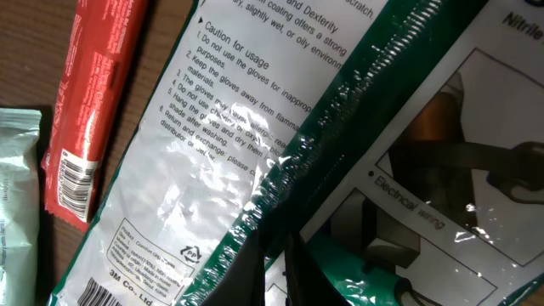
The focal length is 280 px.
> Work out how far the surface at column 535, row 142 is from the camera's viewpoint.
The distance from the camera to the surface at column 535, row 142 is 2.7 inches.
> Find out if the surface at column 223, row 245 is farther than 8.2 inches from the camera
No
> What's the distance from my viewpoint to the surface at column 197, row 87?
The surface at column 197, row 87 lies at roughly 3.6 inches from the camera.
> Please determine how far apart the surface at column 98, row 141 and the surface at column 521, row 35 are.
Taking depth into account, the surface at column 98, row 141 and the surface at column 521, row 35 are 5.5 inches apart.
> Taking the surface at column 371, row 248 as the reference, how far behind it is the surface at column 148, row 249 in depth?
The surface at column 148, row 249 sits deeper in the scene than the surface at column 371, row 248, by 1.0 inches.
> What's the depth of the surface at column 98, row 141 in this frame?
The distance between the camera and the surface at column 98, row 141 comes out to 4.4 inches.
